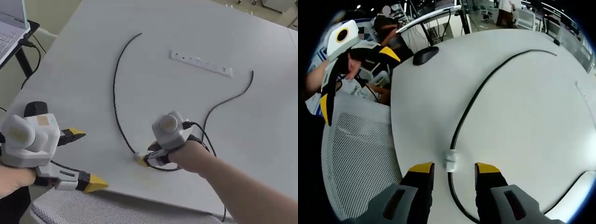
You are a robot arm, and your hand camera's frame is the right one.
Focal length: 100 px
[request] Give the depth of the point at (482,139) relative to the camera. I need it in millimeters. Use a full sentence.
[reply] The estimated depth of the point at (482,139) from the camera is 137 millimeters.
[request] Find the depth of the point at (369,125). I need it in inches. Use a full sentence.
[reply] Looking through the camera, the point at (369,125) is about 6.6 inches away.
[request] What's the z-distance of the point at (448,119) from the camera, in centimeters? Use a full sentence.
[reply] In camera coordinates, the point at (448,119) has a depth of 16.5 centimeters.
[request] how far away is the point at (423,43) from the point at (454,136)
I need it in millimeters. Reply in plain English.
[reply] Straight-line distance, the point at (454,136) to the point at (423,43): 1662 millimeters.
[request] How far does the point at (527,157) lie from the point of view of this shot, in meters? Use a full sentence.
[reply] The z-distance from the camera to the point at (527,157) is 0.105 meters.
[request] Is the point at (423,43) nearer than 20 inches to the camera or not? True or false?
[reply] false
